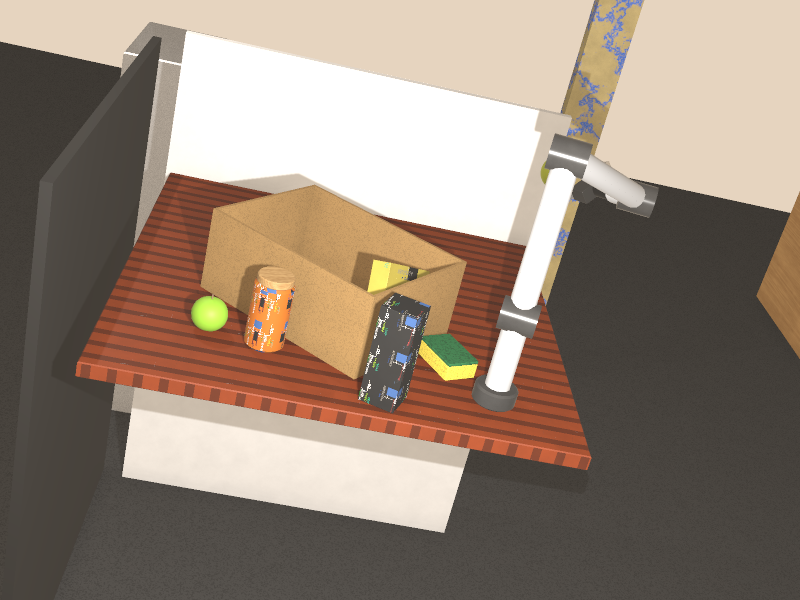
- What's the range from the camera to the sponge at (447, 357) in m? Reply in plain English.
- I'd say 2.08 m.
- How far from the camera would you say the jar at (270, 309) is in m? Reply in plain English.
- I'd say 1.97 m.
- Which is closer: the spot at (670, 552), the box at (393, 352)? Reply in plain English.
- The box at (393, 352) is nearer the lens.
- Pick the farther one: the spot at (223, 277) or the spot at (462, 283). Reply in plain English.
- Looks like the spot at (462, 283).
- Can you tell how far the spot at (428, 321) is from the camera in m? Reply in plain English.
- Depth: 2.15 m.
- Work out whether the spot at (366, 445) or the spot at (546, 234) is the more distant one. Reply in plain English.
- The spot at (366, 445) is farther.
